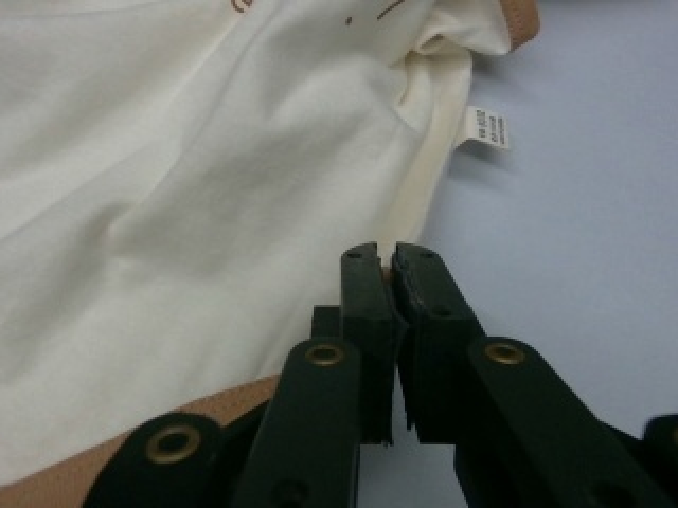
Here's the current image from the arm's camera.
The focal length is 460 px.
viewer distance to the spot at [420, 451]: 10 centimetres
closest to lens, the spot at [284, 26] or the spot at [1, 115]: The spot at [284, 26]
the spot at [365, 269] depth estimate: 9 centimetres
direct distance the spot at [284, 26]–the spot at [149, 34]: 5 centimetres
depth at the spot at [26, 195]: 12 centimetres
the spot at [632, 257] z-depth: 14 centimetres
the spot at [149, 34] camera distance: 14 centimetres
